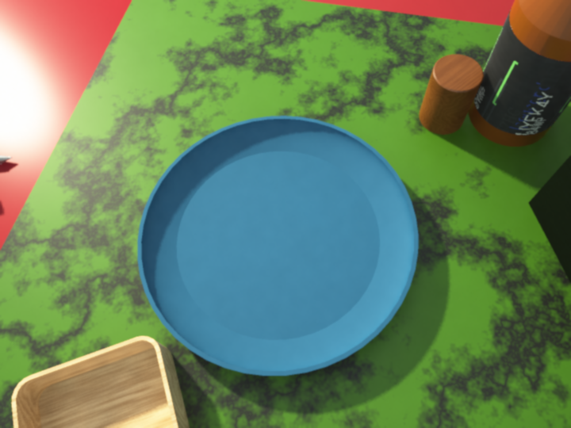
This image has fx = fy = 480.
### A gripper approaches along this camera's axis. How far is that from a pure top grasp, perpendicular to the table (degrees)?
26

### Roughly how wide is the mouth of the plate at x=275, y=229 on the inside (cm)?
17.8

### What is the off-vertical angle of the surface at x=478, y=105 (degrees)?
0

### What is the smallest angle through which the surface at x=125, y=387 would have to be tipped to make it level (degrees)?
0

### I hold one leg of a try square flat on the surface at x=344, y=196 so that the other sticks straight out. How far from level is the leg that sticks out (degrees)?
90

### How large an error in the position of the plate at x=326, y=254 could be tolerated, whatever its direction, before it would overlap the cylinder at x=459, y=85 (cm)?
5.0

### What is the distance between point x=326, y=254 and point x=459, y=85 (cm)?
14.1

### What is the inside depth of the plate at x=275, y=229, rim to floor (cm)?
1.3

